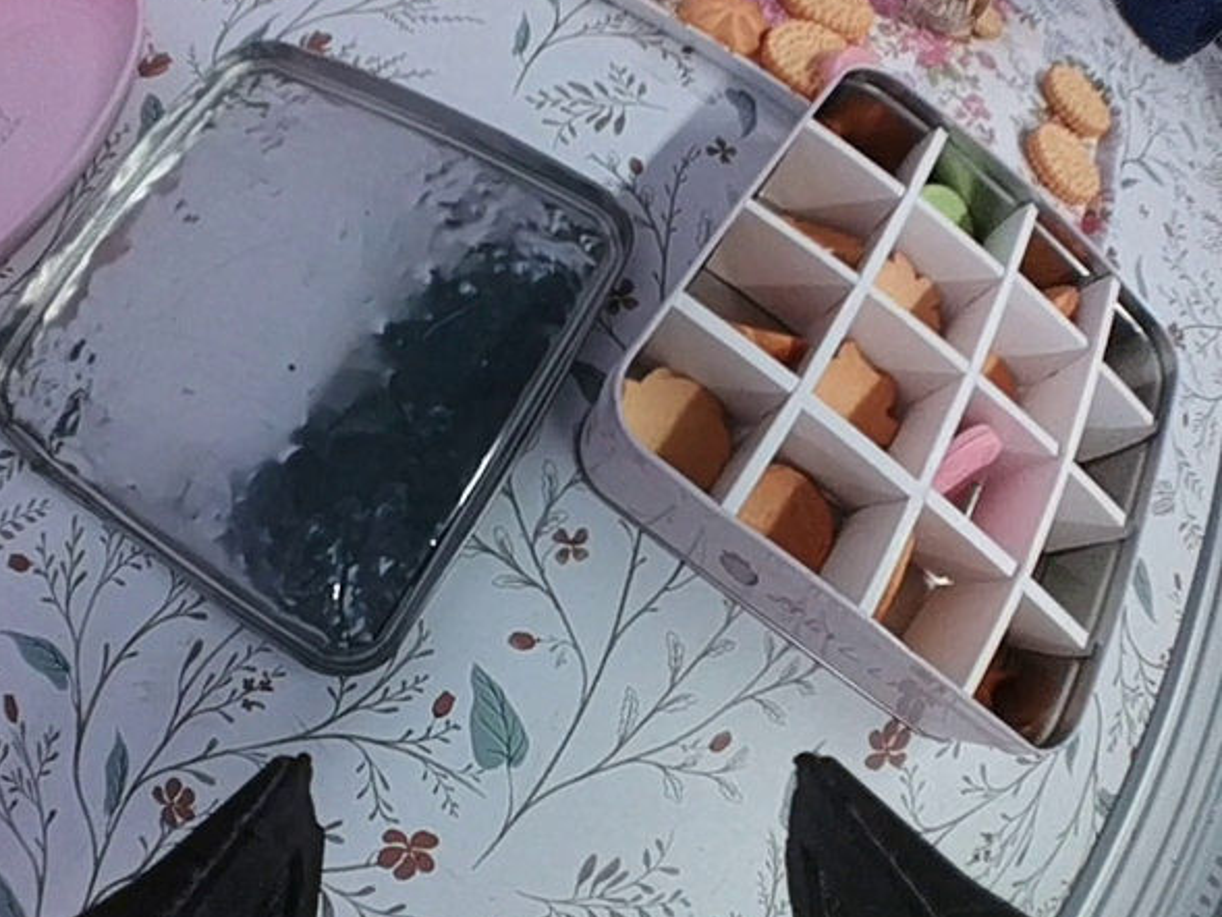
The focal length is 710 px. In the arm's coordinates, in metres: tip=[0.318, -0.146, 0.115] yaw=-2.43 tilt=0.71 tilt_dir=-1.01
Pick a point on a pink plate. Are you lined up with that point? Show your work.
Pink plate: at (15, 67)
Going straight down, the gripper lands at: (509, 707)
Offset right in the image: about -0.239 m
Offset up in the image: about 0.257 m
Image right, in the arm's axes = (cos(yaw), sin(yaw)) = (cos(-2.43), sin(-2.43)) = (-0.757, -0.653)
Image up, in the arm's axes = (-sin(yaw), cos(yaw)) = (0.653, -0.757)
Move = offset right * image right + offset up * image up = -0.239 * (-0.757, -0.653) + 0.257 * (0.653, -0.757) = (0.349, -0.038) m
New position = tip + move = (0.318, -0.146) + (0.349, -0.038) = (0.667, -0.184) m
Length of the move = sqrt(0.349^2 + (-0.038)^2) = 0.351 m
Lined up (within 0.02 m)? 0.351 >= 0.02, so no
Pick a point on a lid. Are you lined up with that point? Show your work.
Lid: at (297, 341)
Going straight down, the gripper lands at: (509, 707)
Offset right in the image: about -0.071 m
Offset up in the image: about 0.114 m
Image right, in the arm's axes = (cos(yaw), sin(yaw)) = (cos(-2.43), sin(-2.43)) = (-0.757, -0.653)
Image up, in the arm's axes = (-sin(yaw), cos(yaw)) = (0.653, -0.757)
Move = offset right * image right + offset up * image up = -0.071 * (-0.757, -0.653) + 0.114 * (0.653, -0.757) = (0.128, -0.040) m
New position = tip + move = (0.318, -0.146) + (0.128, -0.040) = (0.446, -0.186) m
Length of the move = sqrt(0.128^2 + (-0.040)^2) = 0.134 m
Lined up (within 0.02 m)? 0.134 >= 0.02, so no
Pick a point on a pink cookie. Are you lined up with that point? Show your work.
Pink cookie: at (976, 449)
Going straight down, the gripper lands at: (509, 707)
Offset right in the image: about 0.140 m
Offset up in the image: about 0.072 m
Image right, in the arm's axes = (cos(yaw), sin(yaw)) = (cos(-2.43), sin(-2.43)) = (-0.757, -0.653)
Image up, in the arm's axes = (-sin(yaw), cos(yaw)) = (0.653, -0.757)
Move = offset right * image right + offset up * image up = 0.140 * (-0.757, -0.653) + 0.072 * (0.653, -0.757) = (-0.059, -0.146) m
New position = tip + move = (0.318, -0.146) + (-0.059, -0.146) = (0.259, -0.292) m
Length of the move = sqrt((-0.059)^2 + (-0.146)^2) = 0.157 m
Lined up (within 0.02 m)? 0.157 >= 0.02, so no
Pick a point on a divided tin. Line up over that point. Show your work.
Divided tin: at (1021, 573)
Going straight down, the gripper lands at: (509, 707)
Offset right in the image: about 0.147 m
Offset up in the image: about 0.031 m
Image right, in the arm's axes = (cos(yaw), sin(yaw)) = (cos(-2.43), sin(-2.43)) = (-0.757, -0.653)
Image up, in the arm's axes = (-sin(yaw), cos(yaw)) = (0.653, -0.757)
Move = offset right * image right + offset up * image up = 0.147 * (-0.757, -0.653) + 0.031 * (0.653, -0.757) = (-0.091, -0.119) m
New position = tip + move = (0.318, -0.146) + (-0.091, -0.119) = (0.227, -0.265) m
Length of the move = sqrt((-0.091)^2 + (-0.119)^2) = 0.150 m
Lined up before moving (within 0.02 m)? 0.150 >= 0.02, so no
